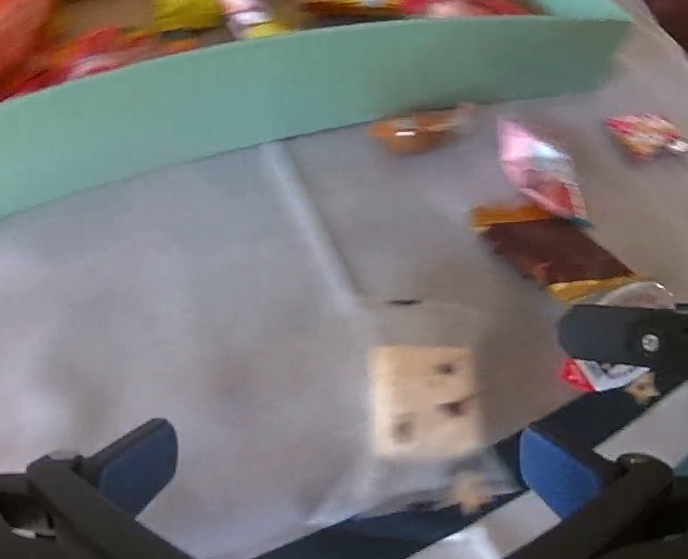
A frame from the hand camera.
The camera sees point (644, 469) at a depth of 84 mm.
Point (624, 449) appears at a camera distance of 184 mm.
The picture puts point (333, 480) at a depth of 168 mm.
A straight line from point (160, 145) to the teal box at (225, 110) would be 30 mm long.
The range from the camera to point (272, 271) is 206 mm.
